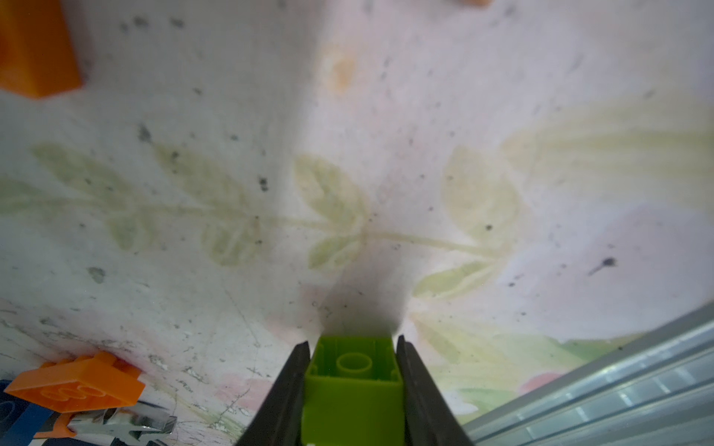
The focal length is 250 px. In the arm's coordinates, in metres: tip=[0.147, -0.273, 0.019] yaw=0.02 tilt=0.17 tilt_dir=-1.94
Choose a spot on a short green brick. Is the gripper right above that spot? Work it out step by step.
Short green brick: pixel (354, 385)
Where the gripper would land: (352, 358)
Error right in the image ≈ 0.001 m
Error up in the image ≈ 0.012 m (measured parallel to the ground, though from here the point appears below the landing spot)
Image right, in the arm's axes = (cos(yaw), sin(yaw)) = (cos(0.02), sin(0.02)) = (1.000, 0.020)
Image up, in the arm's axes = (-sin(yaw), cos(yaw)) = (-0.020, 1.000)
Move = error right × image right + error up × image up = 0.001 × (1.000, 0.020) + 0.012 × (-0.020, 1.000) = (0.001, 0.012) m
Target = tip + move = (0.147, -0.273) + (0.001, 0.012) = (0.148, -0.261) m
Distance to move = √(0.001² + 0.012²) = 0.012 m
Lined up (within 0.02 m)? 0.012 < 0.02, so yes
